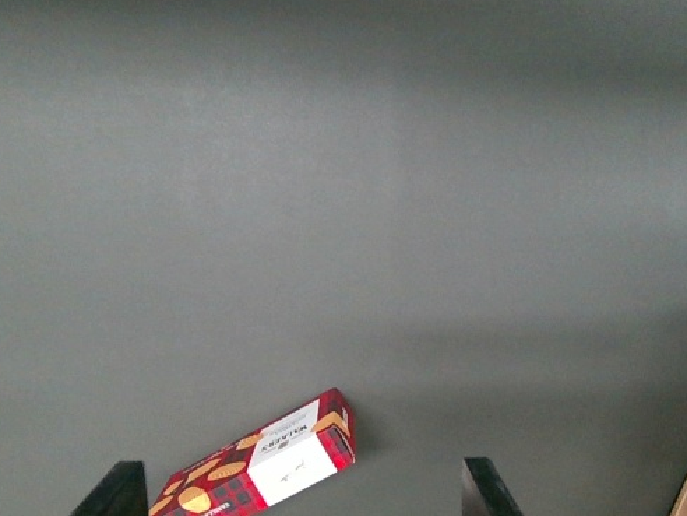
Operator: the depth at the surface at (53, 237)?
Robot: The surface at (53, 237) appears at a camera distance of 55.0cm.
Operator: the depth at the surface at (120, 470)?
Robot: The surface at (120, 470) appears at a camera distance of 12.7cm.
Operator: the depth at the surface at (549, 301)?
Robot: The surface at (549, 301) appears at a camera distance of 55.6cm.
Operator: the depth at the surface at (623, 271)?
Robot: The surface at (623, 271) appears at a camera distance of 55.3cm.
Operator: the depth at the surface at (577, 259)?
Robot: The surface at (577, 259) appears at a camera distance of 55.2cm.
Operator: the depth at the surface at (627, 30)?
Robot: The surface at (627, 30) appears at a camera distance of 52.6cm.
